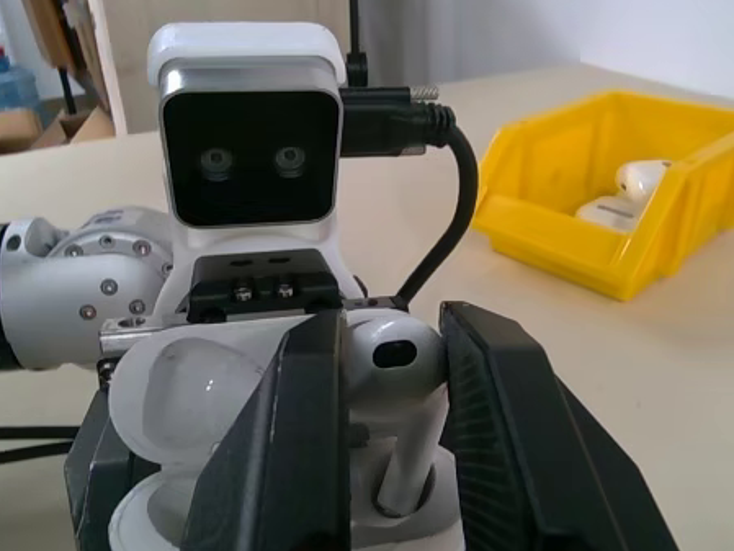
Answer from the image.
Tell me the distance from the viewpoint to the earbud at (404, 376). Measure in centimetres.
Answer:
Roughly 9.1 cm
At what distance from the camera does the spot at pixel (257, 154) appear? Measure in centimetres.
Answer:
Roughly 14.8 cm
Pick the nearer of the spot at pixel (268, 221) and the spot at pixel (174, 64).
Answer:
The spot at pixel (174, 64)
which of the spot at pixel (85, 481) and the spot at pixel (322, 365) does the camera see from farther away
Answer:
The spot at pixel (85, 481)
